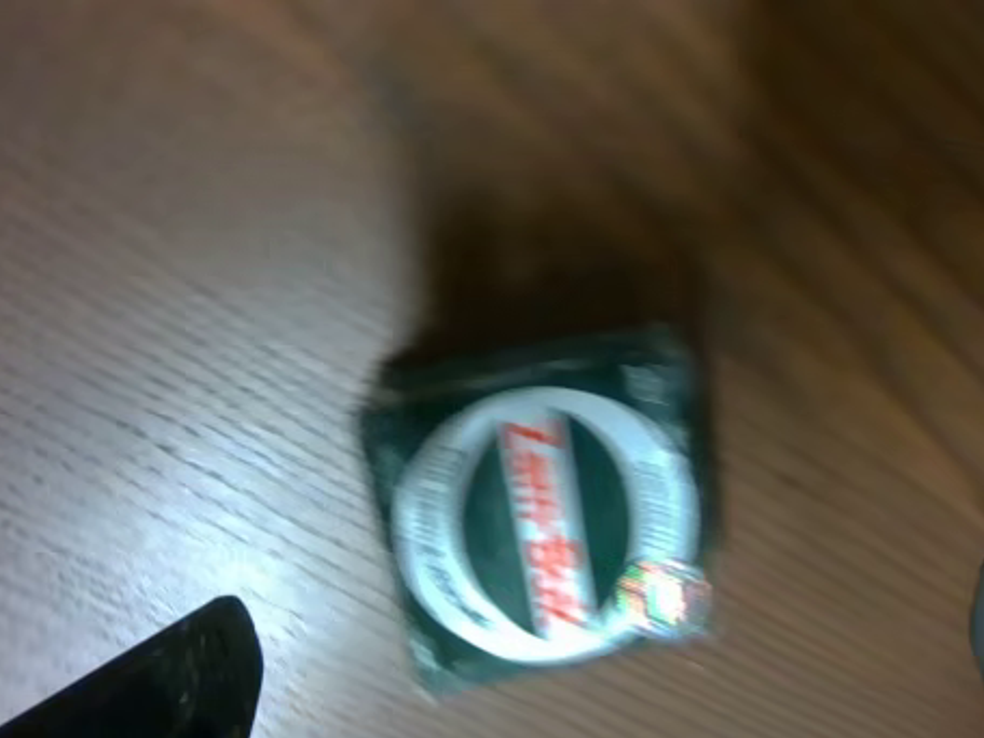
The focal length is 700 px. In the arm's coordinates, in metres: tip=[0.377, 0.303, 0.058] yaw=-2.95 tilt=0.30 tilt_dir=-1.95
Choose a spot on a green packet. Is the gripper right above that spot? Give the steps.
Green packet: pixel (540, 443)
Going straight down, the gripper lands at: (561, 539)
Error right in the image ≈ -0.004 m
Error up in the image ≈ 0.018 m
Image right, in the arm's axes = (cos(yaw), sin(yaw)) = (cos(-2.95), sin(-2.95)) = (-0.982, -0.190)
Image up, in the arm's axes = (-sin(yaw), cos(yaw)) = (0.190, -0.982)
Move = error right * image right + error up * image up = -0.004 * (-0.982, -0.190) + 0.018 * (0.190, -0.982) = (0.007, -0.017) m
New position = tip + move = (0.377, 0.303) + (0.007, -0.017) = (0.384, 0.286) m
Distance to move = sqrt(0.007^2 + (-0.017)^2) = 0.018 m
Lined up (within 0.02 m)? 0.018 < 0.02, so yes
